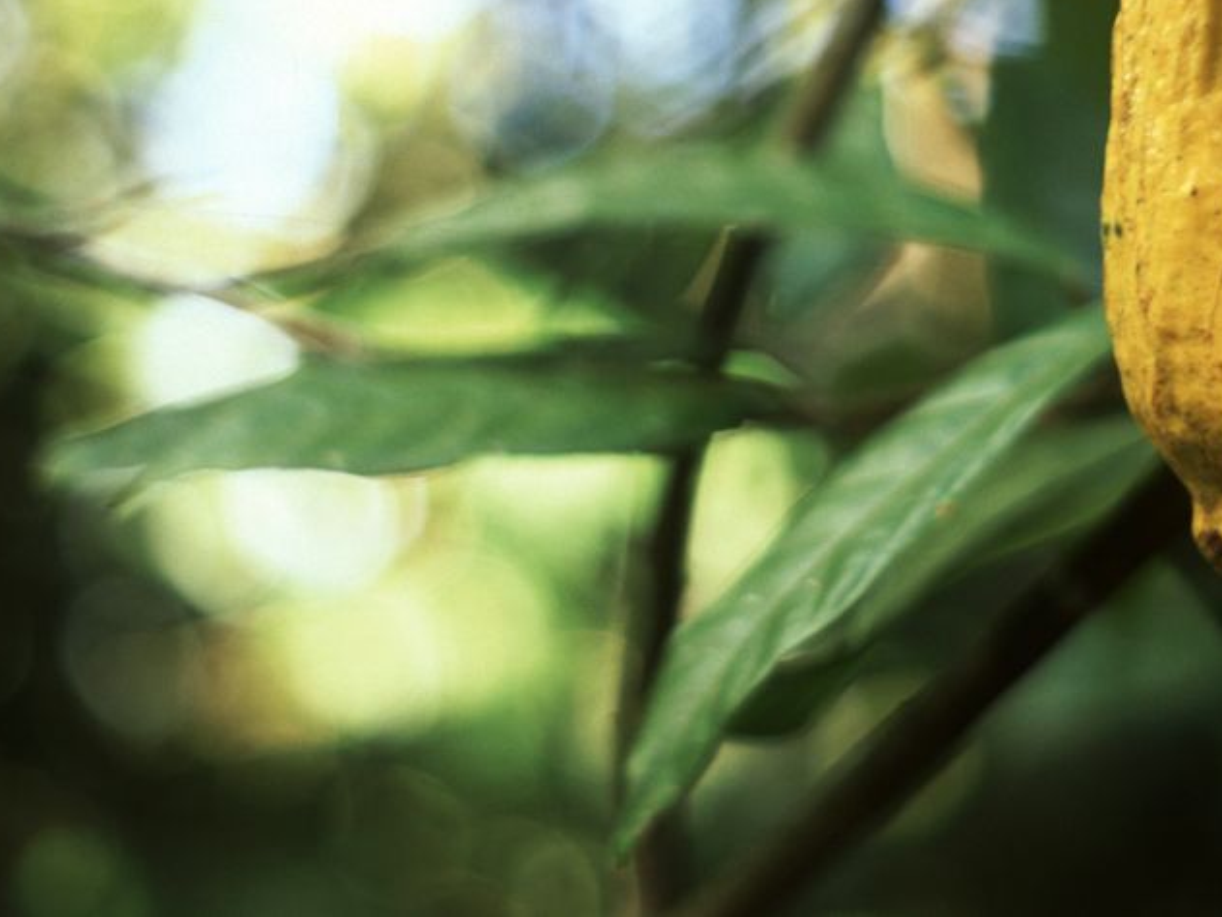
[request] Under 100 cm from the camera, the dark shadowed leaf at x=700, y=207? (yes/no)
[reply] yes
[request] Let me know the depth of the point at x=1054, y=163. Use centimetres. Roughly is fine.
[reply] 81
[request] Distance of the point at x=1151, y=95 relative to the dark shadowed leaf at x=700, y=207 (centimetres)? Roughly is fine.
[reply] 24
